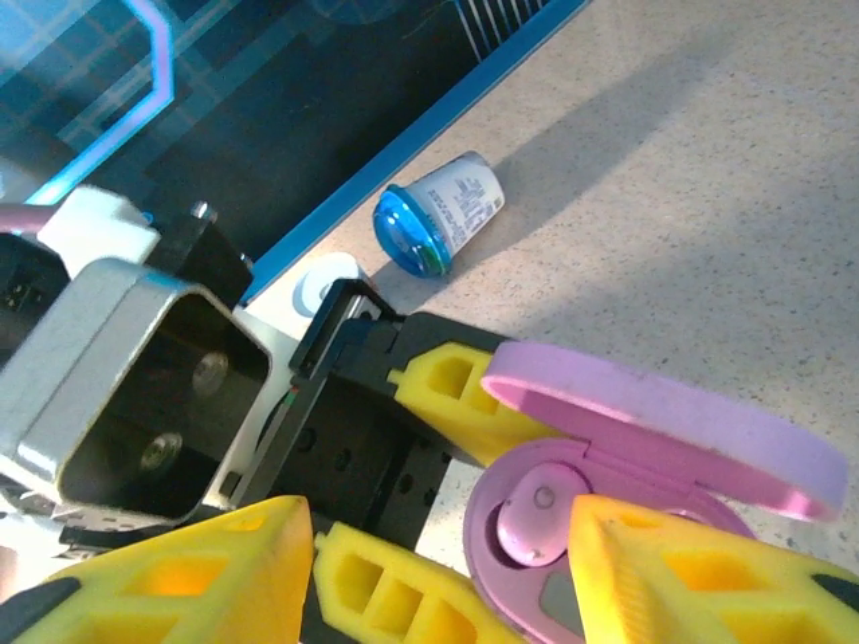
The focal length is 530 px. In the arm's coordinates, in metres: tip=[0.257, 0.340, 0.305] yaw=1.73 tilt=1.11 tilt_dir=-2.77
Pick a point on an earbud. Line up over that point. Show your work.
Earbud: pixel (538, 506)
Where the gripper would land: (479, 546)
Offset right in the image ≈ 0.014 m
Offset up in the image ≈ 0.005 m
Image right, in the arm's axes = (cos(yaw), sin(yaw)) = (cos(1.73), sin(1.73)) = (-0.159, 0.987)
Image up, in the arm's axes = (-sin(yaw), cos(yaw)) = (-0.987, -0.159)
Move = offset right · image right + offset up · image up = 0.014 · (-0.159, 0.987) + 0.005 · (-0.987, -0.159) = (-0.007, 0.013) m
Goal = tip + move = (0.257, 0.340) + (-0.007, 0.013) = (0.250, 0.353) m
Distance to move = √((-0.007)² + 0.013²) = 0.015 m
Lined up to begin with (within 0.02 m)? 0.015 < 0.02, so yes
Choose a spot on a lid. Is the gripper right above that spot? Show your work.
Lid: pixel (407, 234)
Where the gripper would land: (479, 546)
Offset right in the image ≈ -0.123 m
Offset up in the image ≈ 0.324 m
Image right, in the arm's axes = (cos(yaw), sin(yaw)) = (cos(1.73), sin(1.73)) = (-0.159, 0.987)
Image up, in the arm's axes = (-sin(yaw), cos(yaw)) = (-0.987, -0.159)
Move = offset right · image right + offset up · image up = -0.123 · (-0.159, 0.987) + 0.324 · (-0.987, -0.159) = (-0.300, -0.173) m
Goal = tip + move = (0.257, 0.340) + (-0.300, -0.173) = (-0.043, 0.167) m
Distance to move = √((-0.300)² + (-0.173)²) = 0.346 m
Lined up (within 0.02 m)? 0.346 ≥ 0.02, so no
